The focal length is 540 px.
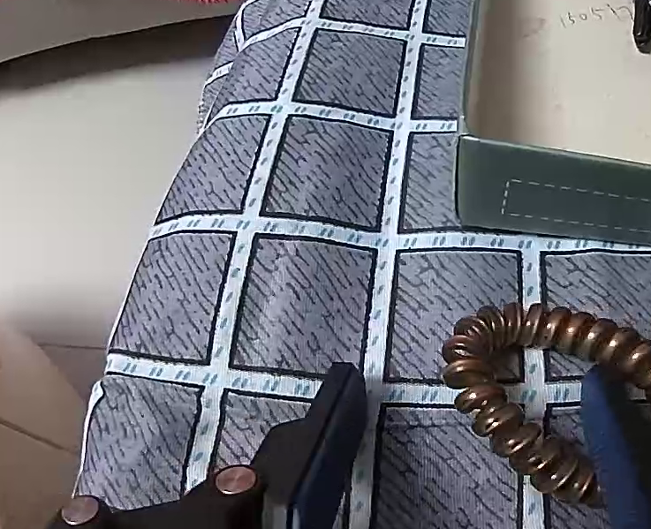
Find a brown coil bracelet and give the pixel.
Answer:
(556, 385)

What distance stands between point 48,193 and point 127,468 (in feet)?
3.393

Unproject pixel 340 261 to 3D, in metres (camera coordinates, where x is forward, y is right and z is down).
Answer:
(0.146, 0.004, -0.001)

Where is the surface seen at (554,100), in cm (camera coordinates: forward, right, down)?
(15.8, 7.2, -5.3)

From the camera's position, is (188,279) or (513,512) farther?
(188,279)

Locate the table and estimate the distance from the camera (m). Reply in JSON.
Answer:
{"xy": [308, 182], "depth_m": 0.158}

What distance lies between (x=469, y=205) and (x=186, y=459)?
0.312 feet

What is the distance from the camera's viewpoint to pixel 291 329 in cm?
13.8

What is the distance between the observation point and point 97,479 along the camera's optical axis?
0.124 metres

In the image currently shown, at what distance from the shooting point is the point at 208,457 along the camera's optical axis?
0.125m

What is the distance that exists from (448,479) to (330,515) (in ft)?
0.132

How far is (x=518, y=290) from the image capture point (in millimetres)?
134

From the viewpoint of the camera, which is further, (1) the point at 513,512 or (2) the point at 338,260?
(2) the point at 338,260

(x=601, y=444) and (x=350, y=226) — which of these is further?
(x=350, y=226)

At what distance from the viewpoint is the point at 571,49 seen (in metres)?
0.169

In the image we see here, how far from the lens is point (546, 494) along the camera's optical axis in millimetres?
108

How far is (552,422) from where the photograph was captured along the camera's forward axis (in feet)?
0.379

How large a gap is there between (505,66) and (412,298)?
0.089 metres

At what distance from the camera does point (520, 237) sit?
0.141 meters
